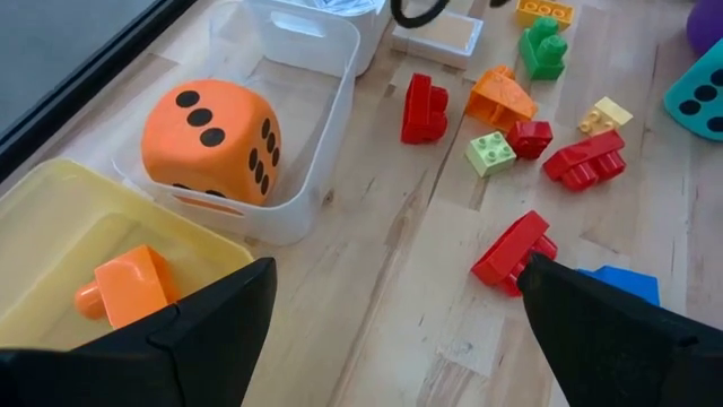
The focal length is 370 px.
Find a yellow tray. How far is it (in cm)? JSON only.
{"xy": [76, 219], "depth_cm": 30.7}
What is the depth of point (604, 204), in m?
0.335
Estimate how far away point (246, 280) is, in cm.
8.7
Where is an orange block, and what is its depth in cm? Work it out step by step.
Position in the image: (501, 105)
Opposite edges: (477, 81), (516, 120)
Size in the image = √((516 − 477)² + (120 − 81)²) = 55 px
True size ≈ 5.4 cm
Depth = focal length × true size ÷ size in the image = 370 × 5.4 ÷ 55 = 36.3 cm
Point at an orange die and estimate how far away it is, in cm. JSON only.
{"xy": [211, 135], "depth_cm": 25.4}
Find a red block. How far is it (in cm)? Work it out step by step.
Position in the image: (498, 269)
Opposite edges: (491, 285), (547, 225)
Size in the image = √((547 − 491)² + (285 − 225)²) = 82 px
True size ≈ 6.6 cm
Depth = focal length × true size ÷ size in the image = 370 × 6.6 ÷ 82 = 29.8 cm
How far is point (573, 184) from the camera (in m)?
0.327
